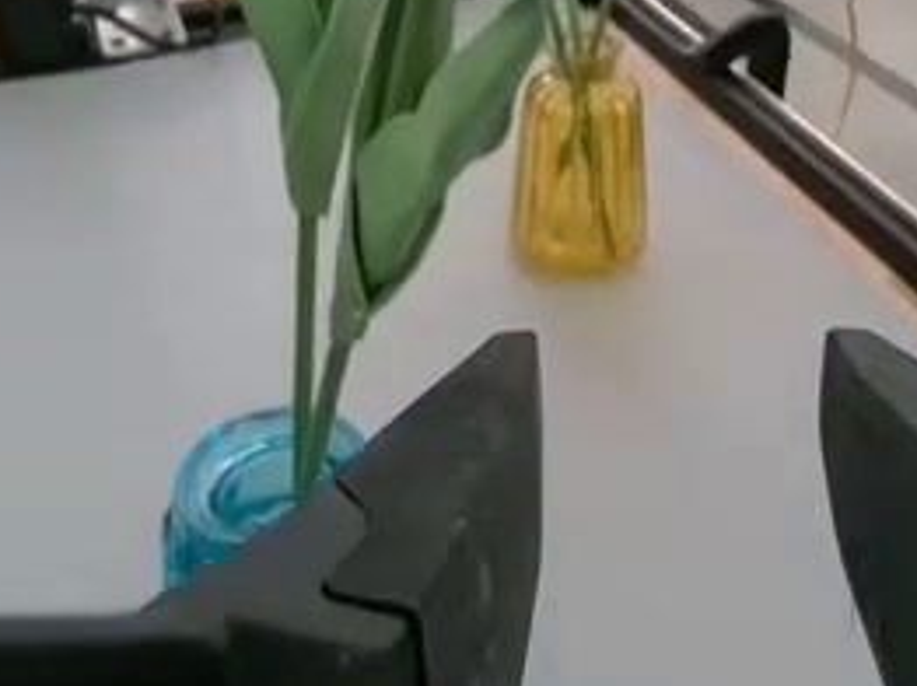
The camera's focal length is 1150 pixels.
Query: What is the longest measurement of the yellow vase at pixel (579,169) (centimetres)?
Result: 9.4 centimetres.
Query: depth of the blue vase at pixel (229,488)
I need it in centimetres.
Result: 27.2 centimetres.
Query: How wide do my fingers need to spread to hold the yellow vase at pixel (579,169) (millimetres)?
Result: 58 millimetres.
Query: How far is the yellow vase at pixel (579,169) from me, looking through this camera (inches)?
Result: 20.9 inches.
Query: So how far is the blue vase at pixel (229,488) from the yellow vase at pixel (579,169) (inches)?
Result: 11.2 inches.
